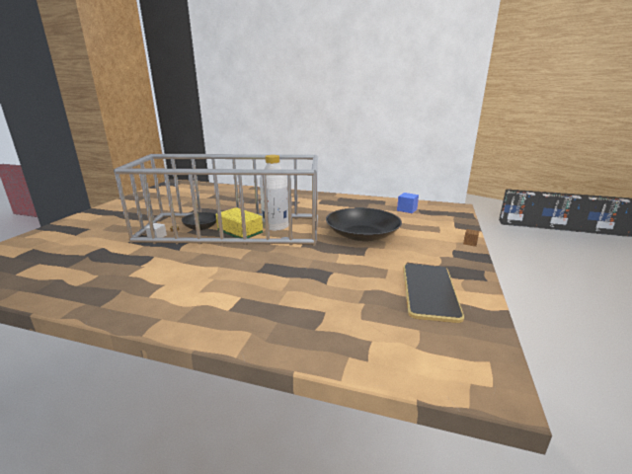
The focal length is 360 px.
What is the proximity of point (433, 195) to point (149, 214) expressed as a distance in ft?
2.92

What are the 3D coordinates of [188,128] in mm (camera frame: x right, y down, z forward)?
(-728, -616, 2032)

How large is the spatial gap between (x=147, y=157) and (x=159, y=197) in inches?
4.00

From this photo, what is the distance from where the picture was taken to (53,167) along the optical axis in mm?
2158

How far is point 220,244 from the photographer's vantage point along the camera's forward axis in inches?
27.99

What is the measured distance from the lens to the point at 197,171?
2.135ft

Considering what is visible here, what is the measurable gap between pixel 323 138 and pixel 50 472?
1.21 metres

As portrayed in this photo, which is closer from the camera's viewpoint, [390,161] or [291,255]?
[291,255]

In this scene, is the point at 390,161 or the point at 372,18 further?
the point at 390,161

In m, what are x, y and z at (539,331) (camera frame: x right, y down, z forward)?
(0.884, 0.373, 1.410)

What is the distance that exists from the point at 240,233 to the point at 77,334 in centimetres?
32.7

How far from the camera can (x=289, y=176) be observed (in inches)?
25.67

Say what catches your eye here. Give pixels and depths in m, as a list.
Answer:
- phone (431, 293): 0.530 m
- sponge (236, 224): 0.723 m
- bowl (363, 223): 0.801 m
- cube (407, 202): 0.875 m

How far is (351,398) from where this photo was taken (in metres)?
0.38

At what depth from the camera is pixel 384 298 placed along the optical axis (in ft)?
1.75

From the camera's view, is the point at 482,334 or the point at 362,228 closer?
the point at 482,334

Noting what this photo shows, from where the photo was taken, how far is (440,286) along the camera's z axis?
1.799 ft

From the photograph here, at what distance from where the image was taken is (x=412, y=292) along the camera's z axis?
533 millimetres
